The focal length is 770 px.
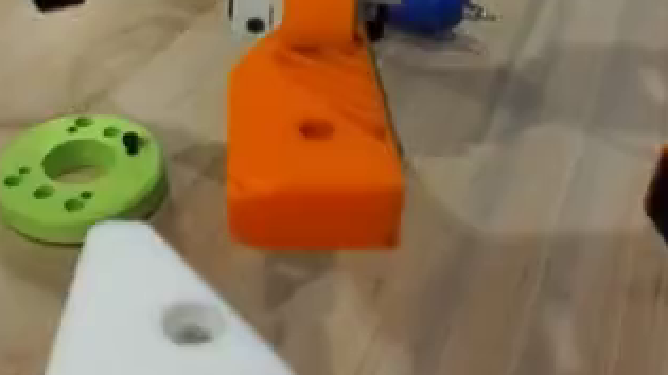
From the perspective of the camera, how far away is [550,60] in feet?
1.814

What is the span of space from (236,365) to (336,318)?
0.782 feet

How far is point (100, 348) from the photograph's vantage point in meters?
0.125

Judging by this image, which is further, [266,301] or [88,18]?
[88,18]

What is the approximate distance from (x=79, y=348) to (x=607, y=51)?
20.34 inches

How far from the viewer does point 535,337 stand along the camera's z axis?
36.4 cm

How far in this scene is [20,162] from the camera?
398 mm

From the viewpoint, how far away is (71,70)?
50.0 centimetres

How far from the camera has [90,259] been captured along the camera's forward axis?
5.60 inches

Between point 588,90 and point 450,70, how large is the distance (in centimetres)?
9.2

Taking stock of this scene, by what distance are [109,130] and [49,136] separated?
0.105ft

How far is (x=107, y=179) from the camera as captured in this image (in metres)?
0.392

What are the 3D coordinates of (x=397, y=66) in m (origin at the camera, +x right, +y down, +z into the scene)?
(0.044, -0.084, 0.532)

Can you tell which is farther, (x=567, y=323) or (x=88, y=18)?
(x=88, y=18)

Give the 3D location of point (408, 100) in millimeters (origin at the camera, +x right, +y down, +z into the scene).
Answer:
(48, -57, 502)

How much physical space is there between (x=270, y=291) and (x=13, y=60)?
0.266 metres

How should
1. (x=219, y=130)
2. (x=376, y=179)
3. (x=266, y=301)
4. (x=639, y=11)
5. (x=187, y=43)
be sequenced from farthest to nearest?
1. (x=639, y=11)
2. (x=187, y=43)
3. (x=219, y=130)
4. (x=266, y=301)
5. (x=376, y=179)

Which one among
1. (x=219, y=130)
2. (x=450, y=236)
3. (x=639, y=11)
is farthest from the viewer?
(x=639, y=11)

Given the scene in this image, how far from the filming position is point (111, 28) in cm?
54.7

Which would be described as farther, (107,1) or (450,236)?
(107,1)

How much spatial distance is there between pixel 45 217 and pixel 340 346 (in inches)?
6.11

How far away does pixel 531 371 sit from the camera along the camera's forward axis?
1.147ft

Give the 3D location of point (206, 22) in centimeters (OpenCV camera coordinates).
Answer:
(-9.4, -12.2, 56.1)
